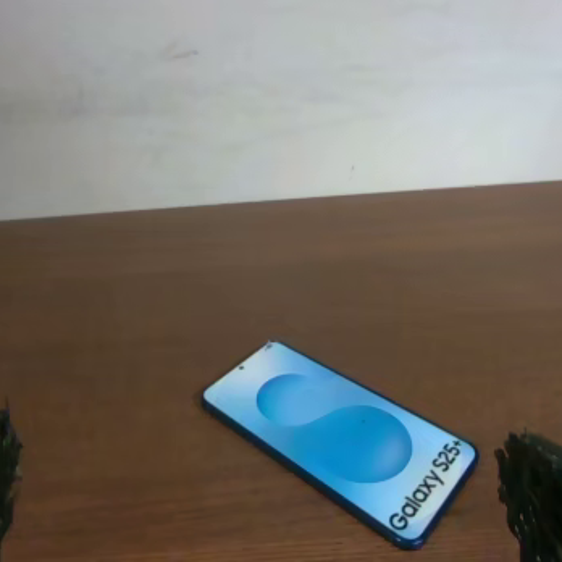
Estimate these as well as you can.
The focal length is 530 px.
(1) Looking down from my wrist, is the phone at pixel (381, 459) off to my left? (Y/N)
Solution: N
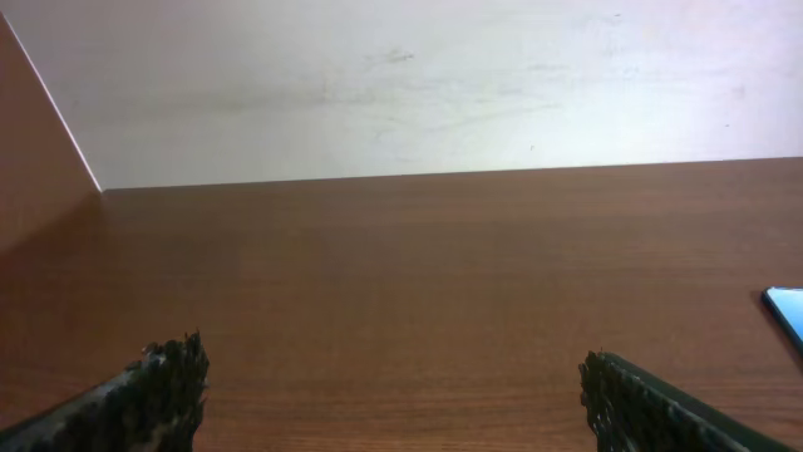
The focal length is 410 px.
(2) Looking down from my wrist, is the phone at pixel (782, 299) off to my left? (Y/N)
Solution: N
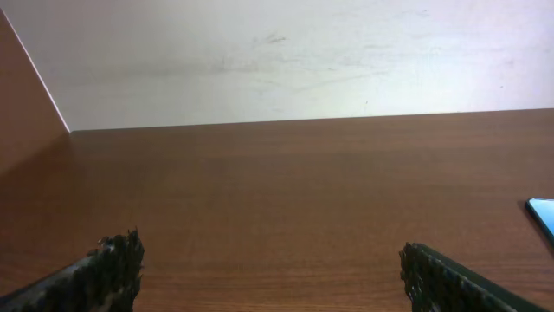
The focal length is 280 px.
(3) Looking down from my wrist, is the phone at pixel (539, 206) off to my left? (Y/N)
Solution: N
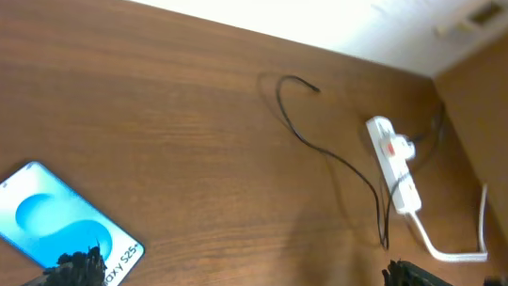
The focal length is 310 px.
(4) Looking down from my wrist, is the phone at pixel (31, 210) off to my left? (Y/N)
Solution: Y
